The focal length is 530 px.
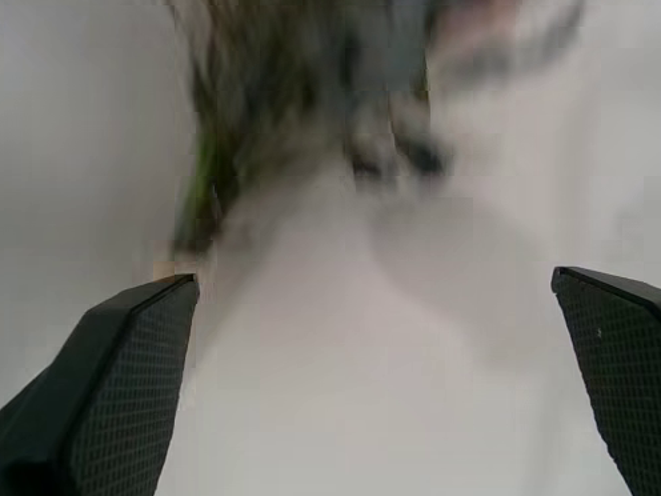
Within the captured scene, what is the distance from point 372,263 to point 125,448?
0.302ft

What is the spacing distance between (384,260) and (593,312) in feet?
0.222

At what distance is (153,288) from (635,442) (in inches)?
3.11

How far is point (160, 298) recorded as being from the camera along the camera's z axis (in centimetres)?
8.5

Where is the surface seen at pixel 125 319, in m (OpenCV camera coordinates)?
(-0.029, 0.010, 0.074)

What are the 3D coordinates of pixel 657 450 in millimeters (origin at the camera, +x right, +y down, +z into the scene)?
(45, 28, 72)

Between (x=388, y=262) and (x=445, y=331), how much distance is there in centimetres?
2.5

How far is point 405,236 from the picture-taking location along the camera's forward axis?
15.1 centimetres

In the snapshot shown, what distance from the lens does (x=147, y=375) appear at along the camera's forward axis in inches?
3.07

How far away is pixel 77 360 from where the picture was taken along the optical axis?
0.067 m

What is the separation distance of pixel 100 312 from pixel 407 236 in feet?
0.306

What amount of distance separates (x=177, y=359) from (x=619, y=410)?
2.89 inches

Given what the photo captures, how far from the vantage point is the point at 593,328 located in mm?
91

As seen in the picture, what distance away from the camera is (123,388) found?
0.070 m

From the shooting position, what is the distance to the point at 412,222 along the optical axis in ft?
0.495

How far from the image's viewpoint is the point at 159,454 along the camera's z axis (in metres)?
0.081

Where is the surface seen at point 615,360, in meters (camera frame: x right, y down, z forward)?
(0.046, 0.018, 0.083)

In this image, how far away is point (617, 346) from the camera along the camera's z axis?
83 millimetres
